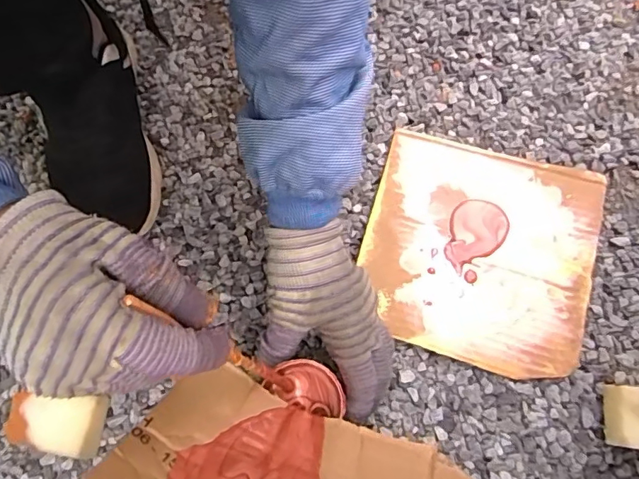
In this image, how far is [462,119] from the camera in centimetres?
45.9

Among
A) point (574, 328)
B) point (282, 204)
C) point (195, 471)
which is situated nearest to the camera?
point (195, 471)

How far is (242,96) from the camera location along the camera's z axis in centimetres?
46.7

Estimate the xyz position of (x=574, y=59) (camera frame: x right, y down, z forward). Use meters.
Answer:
(0.237, -0.170, 0.472)

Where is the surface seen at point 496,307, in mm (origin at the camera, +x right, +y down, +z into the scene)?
(137, 51, 402)

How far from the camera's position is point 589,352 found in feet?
1.316

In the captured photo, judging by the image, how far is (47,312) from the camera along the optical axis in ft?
0.629

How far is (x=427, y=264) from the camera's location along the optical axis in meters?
0.411

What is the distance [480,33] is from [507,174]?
5.86 inches

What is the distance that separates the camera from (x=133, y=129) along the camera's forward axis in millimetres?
419

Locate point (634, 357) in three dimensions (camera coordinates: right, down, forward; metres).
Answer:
(0.238, 0.088, 0.399)

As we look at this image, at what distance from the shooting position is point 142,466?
23.7 centimetres

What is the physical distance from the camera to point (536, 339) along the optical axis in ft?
1.300

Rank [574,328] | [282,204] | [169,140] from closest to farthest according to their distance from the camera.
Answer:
[282,204], [574,328], [169,140]

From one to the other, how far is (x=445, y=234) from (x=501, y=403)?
0.134 metres

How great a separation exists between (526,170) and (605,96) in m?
0.112

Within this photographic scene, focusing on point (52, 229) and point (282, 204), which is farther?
point (282, 204)

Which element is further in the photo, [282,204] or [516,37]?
[516,37]

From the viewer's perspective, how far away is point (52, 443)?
36.0 centimetres

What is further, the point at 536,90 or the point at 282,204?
the point at 536,90

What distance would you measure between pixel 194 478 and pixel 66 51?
11.17 inches

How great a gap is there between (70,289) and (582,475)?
1.214ft

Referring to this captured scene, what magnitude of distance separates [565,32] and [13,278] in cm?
50.3
